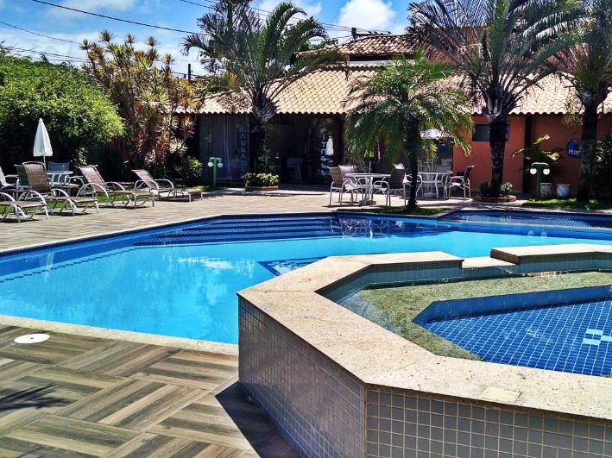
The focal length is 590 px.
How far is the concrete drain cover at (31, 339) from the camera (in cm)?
459.4
